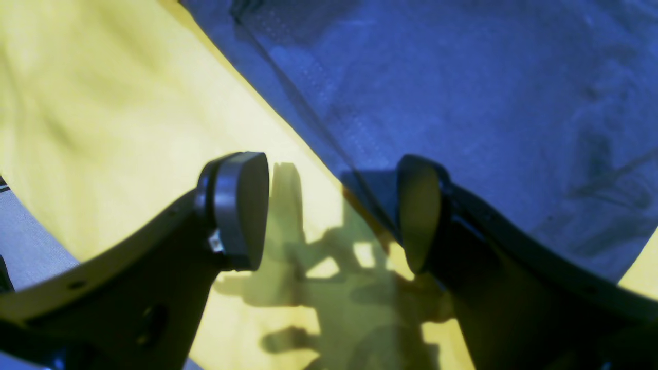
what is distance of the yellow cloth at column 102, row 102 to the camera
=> 16.3cm.
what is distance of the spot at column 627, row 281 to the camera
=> 16.1cm.
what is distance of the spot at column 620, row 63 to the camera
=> 14.0cm.
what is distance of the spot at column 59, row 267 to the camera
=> 18.7cm.
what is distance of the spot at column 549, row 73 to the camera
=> 14.3cm.
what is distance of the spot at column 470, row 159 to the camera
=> 15.3cm.
